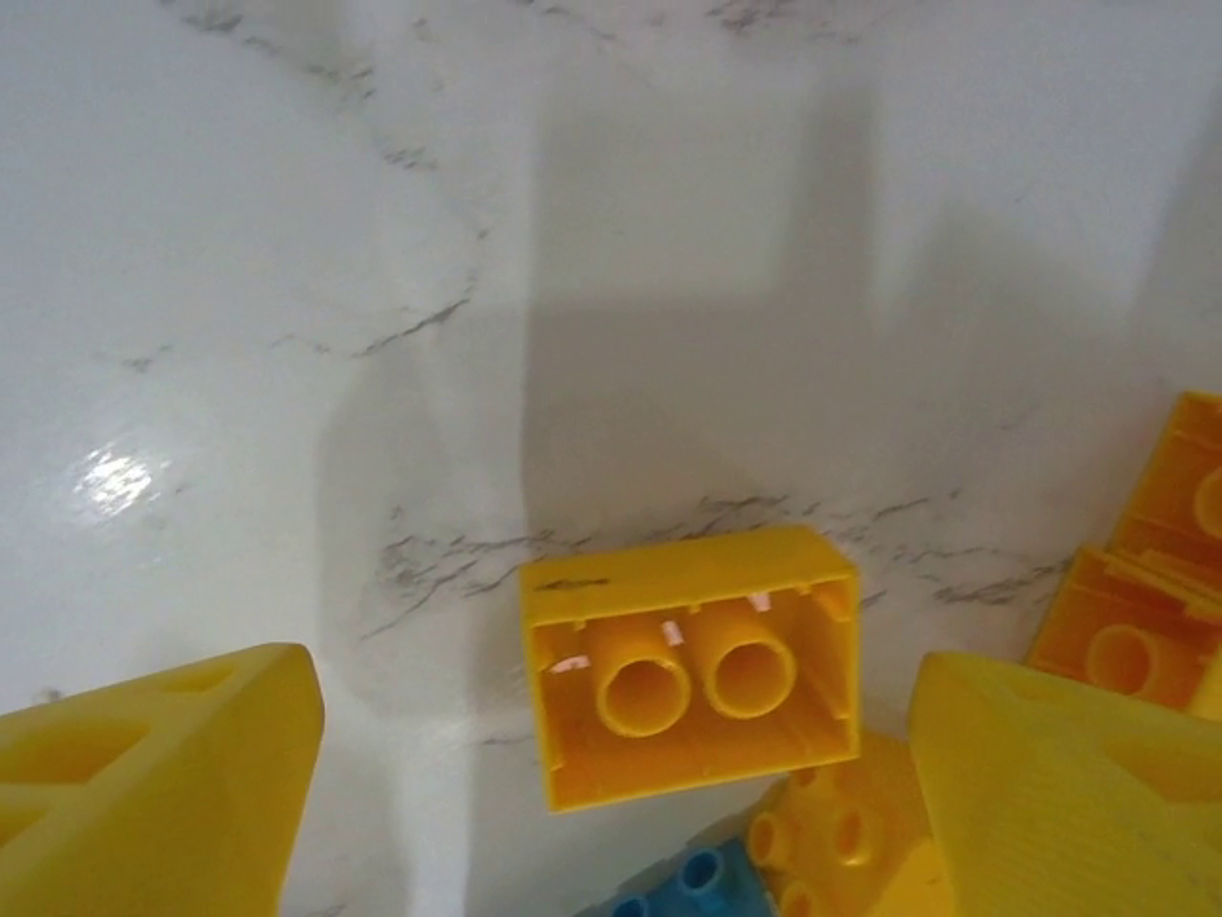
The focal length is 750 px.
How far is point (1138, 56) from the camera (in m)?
0.116
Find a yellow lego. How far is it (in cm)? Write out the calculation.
Position in the image: (694, 663)
Endpoints: (680, 543), (714, 781)
Size in pixels = √((714 − 680)² + (781 − 543)²) = 240 px
True size ≈ 3.6 cm
Distance = focal length × true size ÷ size in pixels = 750 × 3.6 ÷ 240 = 11.2 cm
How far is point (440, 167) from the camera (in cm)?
10.5
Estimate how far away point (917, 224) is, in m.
0.118
